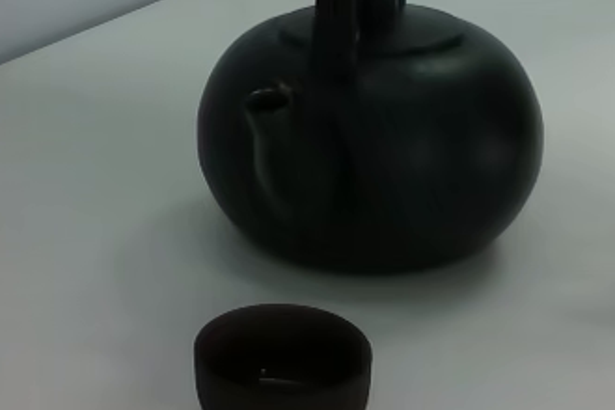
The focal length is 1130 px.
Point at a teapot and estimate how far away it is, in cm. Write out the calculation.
Position in the image: (369, 125)
Opposite edges: (273, 19), (537, 172)
Size in pixels = sqrt((537 - 273)**2 + (172 - 19)**2) = 305 px
True size ~ 11.5 cm
Distance from the camera = focal length * true size / size in pixels = 1130 * 11.5 / 305 = 42.6 cm
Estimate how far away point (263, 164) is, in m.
0.369
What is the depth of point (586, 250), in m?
0.451
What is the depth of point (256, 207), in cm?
41.6
